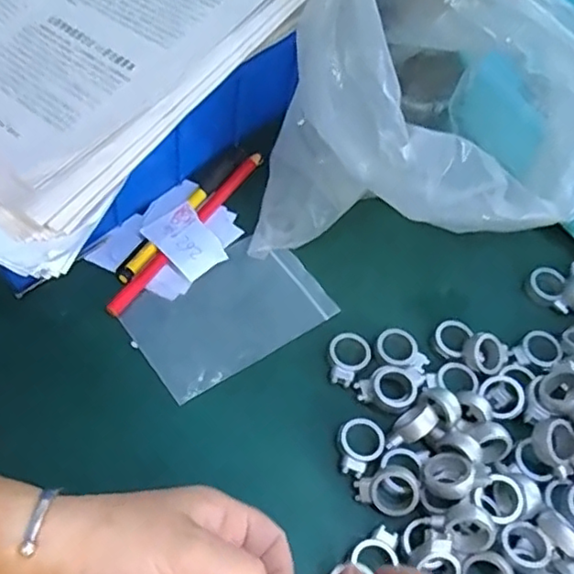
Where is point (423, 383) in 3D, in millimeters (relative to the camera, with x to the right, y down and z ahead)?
(81, 58, 372)

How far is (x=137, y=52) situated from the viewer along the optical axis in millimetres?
346

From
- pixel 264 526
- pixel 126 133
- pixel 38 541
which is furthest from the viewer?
pixel 126 133

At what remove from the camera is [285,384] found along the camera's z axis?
373 mm

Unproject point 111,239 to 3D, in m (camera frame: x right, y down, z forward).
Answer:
(-0.120, -0.032, 0.415)

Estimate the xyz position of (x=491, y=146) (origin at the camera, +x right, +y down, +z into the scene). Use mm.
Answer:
(131, -89, 421)

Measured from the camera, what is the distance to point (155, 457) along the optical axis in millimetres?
340

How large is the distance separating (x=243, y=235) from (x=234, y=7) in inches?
5.43

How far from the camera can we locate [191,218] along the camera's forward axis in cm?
41.8

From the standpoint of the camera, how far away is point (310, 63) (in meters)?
0.346

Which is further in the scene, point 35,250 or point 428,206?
point 428,206

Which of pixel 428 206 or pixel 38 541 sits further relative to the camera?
pixel 428 206

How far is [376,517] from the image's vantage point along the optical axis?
33.4cm

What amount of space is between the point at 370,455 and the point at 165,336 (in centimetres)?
14.3

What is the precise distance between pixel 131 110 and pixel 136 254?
0.357 feet

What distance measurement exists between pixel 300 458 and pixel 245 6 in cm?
25.4

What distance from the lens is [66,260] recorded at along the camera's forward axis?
288 millimetres

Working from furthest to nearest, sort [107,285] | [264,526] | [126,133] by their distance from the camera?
1. [107,285]
2. [126,133]
3. [264,526]

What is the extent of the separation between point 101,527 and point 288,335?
18.7 cm

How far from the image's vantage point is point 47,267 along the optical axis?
0.930ft

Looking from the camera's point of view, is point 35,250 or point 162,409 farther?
point 162,409

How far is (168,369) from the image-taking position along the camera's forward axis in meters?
0.367

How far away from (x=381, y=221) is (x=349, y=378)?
0.136 m
